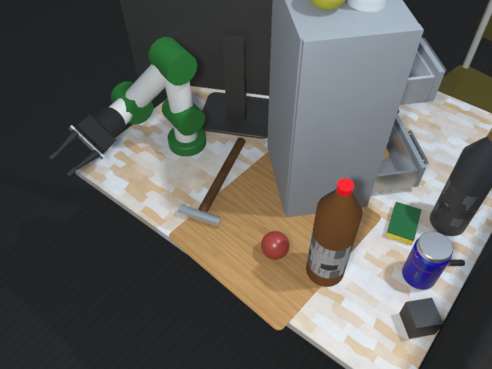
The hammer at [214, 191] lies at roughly 1204 millimeters from the camera.
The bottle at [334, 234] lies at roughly 895 millimeters from the camera.
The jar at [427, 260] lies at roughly 965 millimeters from the camera.
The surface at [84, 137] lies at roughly 1165 millimeters from the camera.
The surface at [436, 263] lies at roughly 964 millimeters from the camera.
